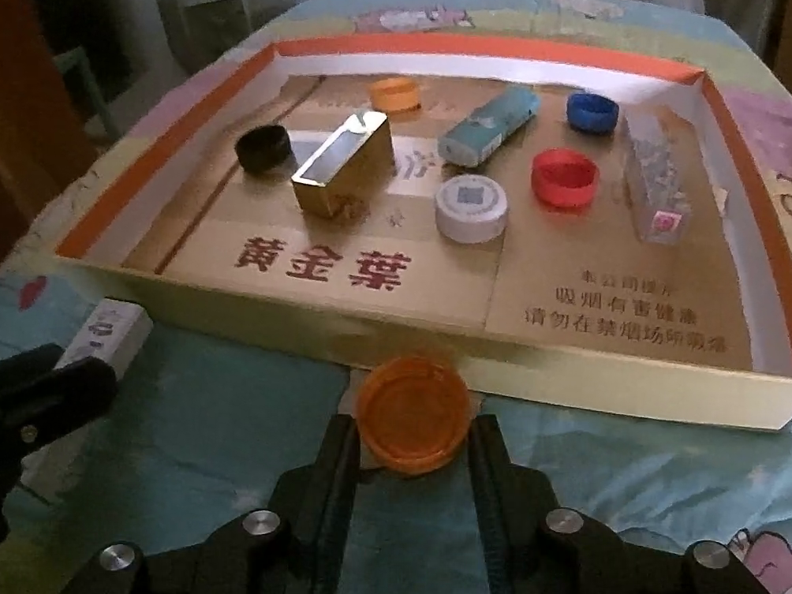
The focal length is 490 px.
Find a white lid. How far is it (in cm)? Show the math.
Pixel: (472, 205)
Edges: (435, 209), (508, 209)
Size in the image = 508 - 435 = 73 px
Real size ≈ 2.9 cm
Depth = focal length · real size / size in the image = 490 · 2.9 / 73 = 19.5 cm
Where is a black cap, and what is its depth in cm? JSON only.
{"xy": [261, 148], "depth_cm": 23.5}
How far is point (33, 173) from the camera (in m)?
0.247
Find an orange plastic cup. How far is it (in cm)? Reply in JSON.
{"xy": [393, 95], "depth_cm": 26.7}
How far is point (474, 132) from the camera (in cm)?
22.3
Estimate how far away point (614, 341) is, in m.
0.161
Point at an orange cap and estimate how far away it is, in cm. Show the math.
Pixel: (410, 405)
Edges: (392, 468), (431, 361)
Size in the image = √((431 - 392)² + (468 - 361)²) = 114 px
Real size ≈ 3.0 cm
Depth = focal length · real size / size in the image = 490 · 3.0 / 114 = 12.9 cm
